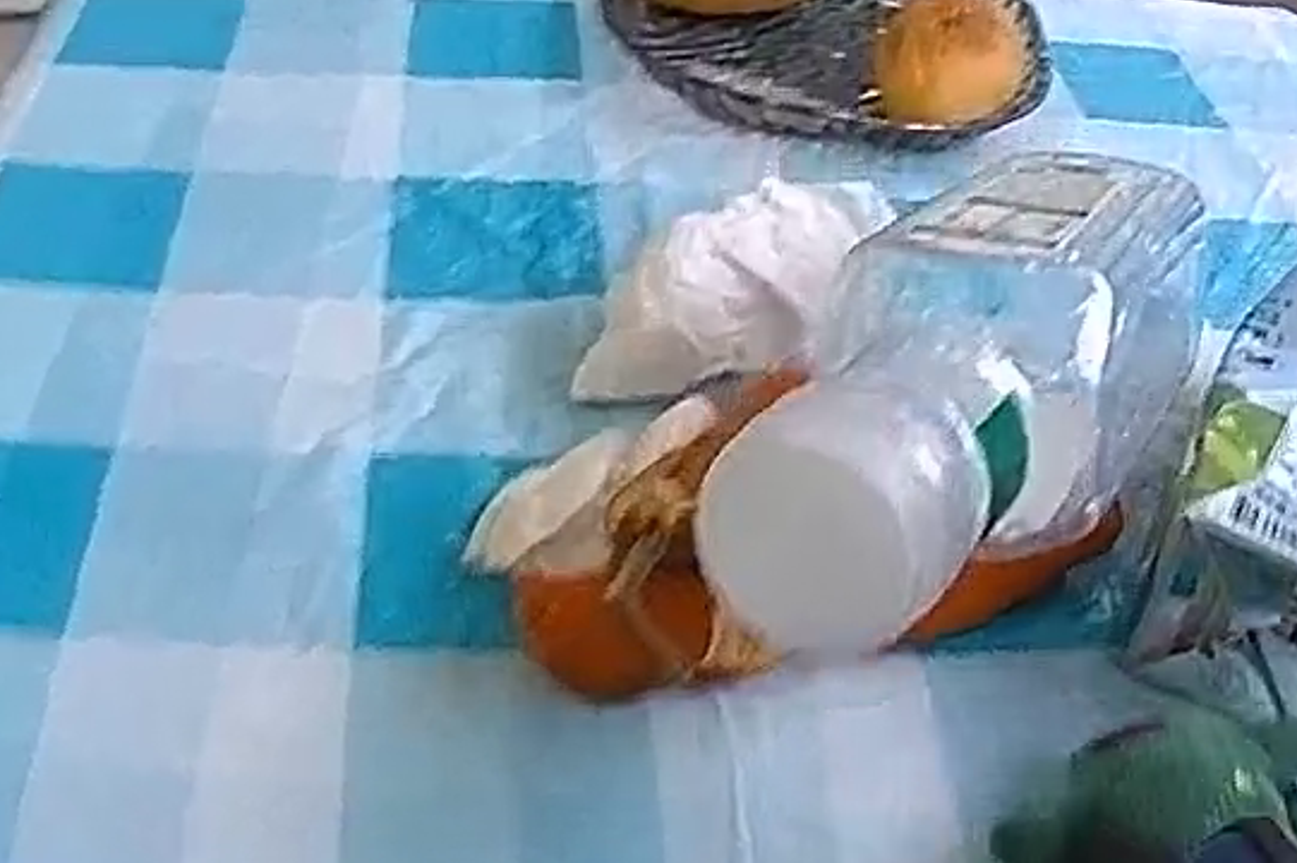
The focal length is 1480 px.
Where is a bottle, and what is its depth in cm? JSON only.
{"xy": [1010, 341], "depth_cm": 25.2}
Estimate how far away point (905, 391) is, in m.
0.23
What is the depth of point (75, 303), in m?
0.35
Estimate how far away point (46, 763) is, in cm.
24.5
